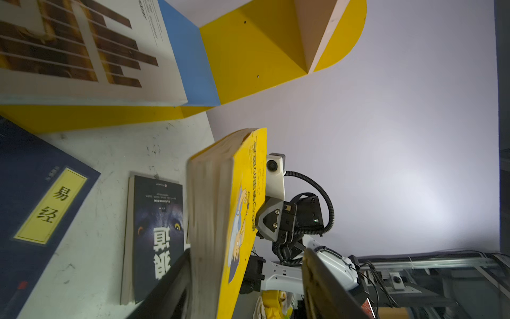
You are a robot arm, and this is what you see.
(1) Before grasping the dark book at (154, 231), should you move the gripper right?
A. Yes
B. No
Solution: B. No
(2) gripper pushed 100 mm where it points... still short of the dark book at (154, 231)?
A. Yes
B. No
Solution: A. Yes
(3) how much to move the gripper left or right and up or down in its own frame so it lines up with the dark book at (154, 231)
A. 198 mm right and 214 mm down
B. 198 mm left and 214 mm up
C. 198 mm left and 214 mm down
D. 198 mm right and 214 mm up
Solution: C. 198 mm left and 214 mm down
